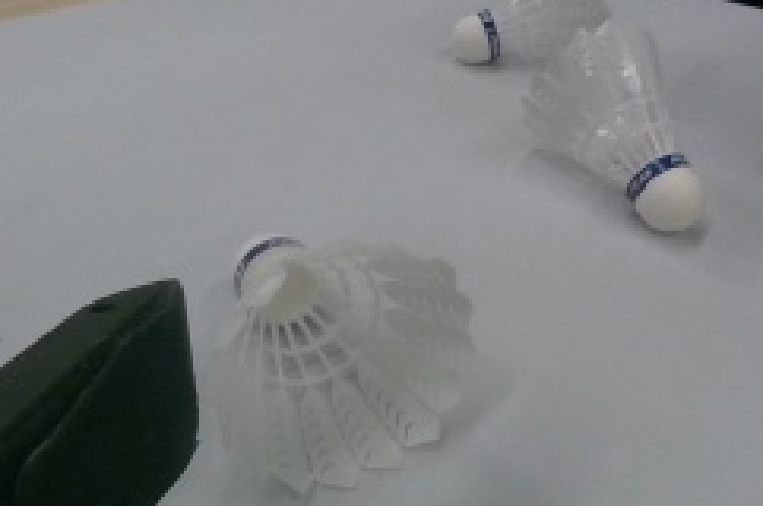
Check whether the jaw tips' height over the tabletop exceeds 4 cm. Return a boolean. true
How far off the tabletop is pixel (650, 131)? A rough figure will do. Measured up from the tabletop, pixel (650, 131) is at 3 cm.
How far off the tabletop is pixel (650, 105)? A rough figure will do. Measured up from the tabletop, pixel (650, 105) is at 4 cm.
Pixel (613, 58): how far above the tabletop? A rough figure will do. Relative to the tabletop, the height of pixel (613, 58) is 5 cm.
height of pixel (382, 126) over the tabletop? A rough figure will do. Measured up from the tabletop, pixel (382, 126) is at 0 cm.
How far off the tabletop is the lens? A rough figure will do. The camera is 15 cm above the tabletop.
